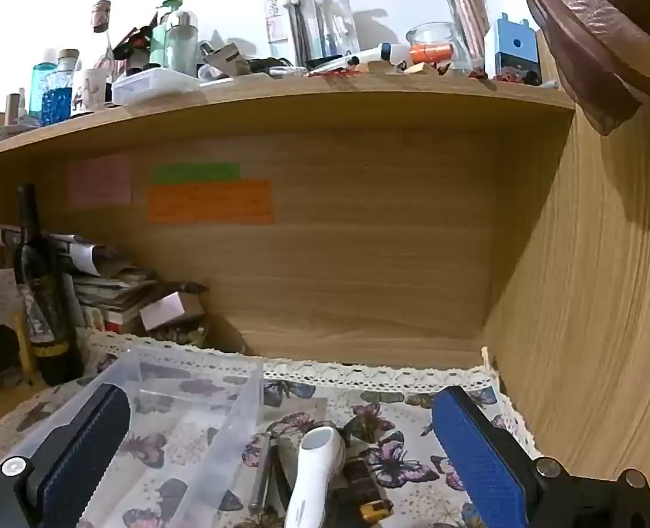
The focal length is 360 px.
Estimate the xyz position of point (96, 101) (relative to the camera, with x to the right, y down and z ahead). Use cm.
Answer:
(-24.7, -19.0, 32.0)

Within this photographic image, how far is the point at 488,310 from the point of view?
1.588ft

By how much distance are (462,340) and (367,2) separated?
52.7 centimetres

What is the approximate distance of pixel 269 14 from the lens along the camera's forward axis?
40.7 centimetres

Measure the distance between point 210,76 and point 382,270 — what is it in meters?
0.341

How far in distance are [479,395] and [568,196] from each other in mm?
263

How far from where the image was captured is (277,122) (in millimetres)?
397

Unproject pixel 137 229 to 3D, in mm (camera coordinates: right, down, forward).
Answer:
(-303, -60, 536)

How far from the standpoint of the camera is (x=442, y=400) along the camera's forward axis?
0.336 ft

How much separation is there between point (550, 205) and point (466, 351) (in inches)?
11.18

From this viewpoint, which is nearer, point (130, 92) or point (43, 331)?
point (130, 92)

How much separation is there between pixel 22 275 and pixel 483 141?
652mm

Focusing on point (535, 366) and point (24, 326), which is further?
point (24, 326)

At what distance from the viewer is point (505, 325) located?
0.414 metres

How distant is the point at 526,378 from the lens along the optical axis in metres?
0.331

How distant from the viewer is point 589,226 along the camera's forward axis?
237 mm

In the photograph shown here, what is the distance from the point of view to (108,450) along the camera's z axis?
7.5 cm

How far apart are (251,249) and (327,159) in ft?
0.560

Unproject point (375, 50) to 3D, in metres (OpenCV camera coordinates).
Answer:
(0.050, -0.189, 0.282)

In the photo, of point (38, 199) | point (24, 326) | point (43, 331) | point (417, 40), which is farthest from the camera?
point (38, 199)

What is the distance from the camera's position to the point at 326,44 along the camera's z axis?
16.39 inches

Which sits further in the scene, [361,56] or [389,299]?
[389,299]

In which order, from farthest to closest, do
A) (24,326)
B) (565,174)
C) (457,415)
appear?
(24,326) > (565,174) > (457,415)
